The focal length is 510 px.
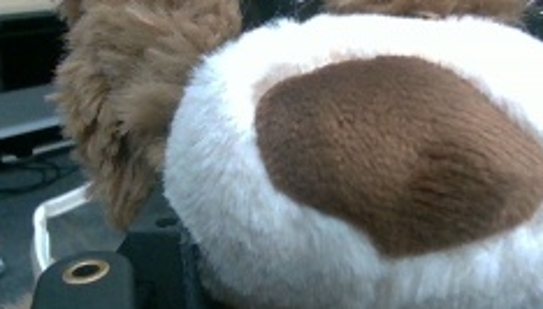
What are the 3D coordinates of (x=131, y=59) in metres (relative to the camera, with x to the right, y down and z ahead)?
(-0.024, -0.016, 0.090)

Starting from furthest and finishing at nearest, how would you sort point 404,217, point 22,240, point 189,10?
1. point 22,240
2. point 189,10
3. point 404,217

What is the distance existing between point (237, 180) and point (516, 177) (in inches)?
1.42

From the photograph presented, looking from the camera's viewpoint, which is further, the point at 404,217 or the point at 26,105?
the point at 26,105

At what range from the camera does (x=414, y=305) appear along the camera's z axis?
0.064m

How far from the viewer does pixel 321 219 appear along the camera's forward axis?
0.214 feet

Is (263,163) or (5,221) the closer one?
(263,163)

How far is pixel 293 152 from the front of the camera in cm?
6.6

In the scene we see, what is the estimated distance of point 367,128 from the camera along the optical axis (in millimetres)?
64

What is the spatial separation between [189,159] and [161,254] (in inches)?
0.57

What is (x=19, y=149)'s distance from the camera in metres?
2.090

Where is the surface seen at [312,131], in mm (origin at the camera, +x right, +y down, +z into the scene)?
(5, -3, 66)

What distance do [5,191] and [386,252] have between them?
2071 mm

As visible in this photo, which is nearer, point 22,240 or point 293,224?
point 293,224

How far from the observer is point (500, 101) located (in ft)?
0.209

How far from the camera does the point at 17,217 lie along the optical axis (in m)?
1.746

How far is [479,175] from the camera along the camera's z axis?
0.060 metres

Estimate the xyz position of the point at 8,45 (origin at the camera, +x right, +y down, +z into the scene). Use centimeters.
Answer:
(-88.0, -36.5, 176.8)

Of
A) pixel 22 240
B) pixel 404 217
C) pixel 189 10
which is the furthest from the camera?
pixel 22 240

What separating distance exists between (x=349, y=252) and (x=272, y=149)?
0.017 metres

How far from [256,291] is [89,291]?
0.022 meters

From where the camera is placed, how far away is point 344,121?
0.065 m
